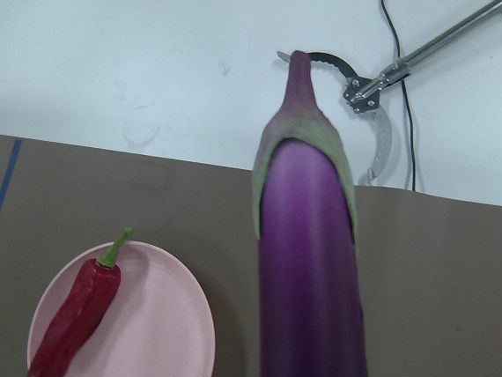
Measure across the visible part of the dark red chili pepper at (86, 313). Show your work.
True size ≈ 3.9 cm
Opposite edges: (64, 301), (100, 321)
Size in pixels = √((100 − 64)² + (321 − 301)²) = 41 px
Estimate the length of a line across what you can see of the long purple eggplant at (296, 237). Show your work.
True size ≈ 3.0 cm
Opposite edges: (259, 239), (354, 236)
Size in pixels = √((354 − 259)² + (239 − 236)²) = 95 px
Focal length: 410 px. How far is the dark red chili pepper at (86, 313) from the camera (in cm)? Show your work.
Depth = focal length × true size / size in pixels = 410 × 3.9 / 41 = 39.0 cm
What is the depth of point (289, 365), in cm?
10.6
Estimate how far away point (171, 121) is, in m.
0.59
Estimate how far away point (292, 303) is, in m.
0.11
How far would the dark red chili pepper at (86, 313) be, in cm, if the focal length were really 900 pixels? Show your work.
Depth = focal length × true size / size in pixels = 900 × 3.9 / 41 = 85.6 cm
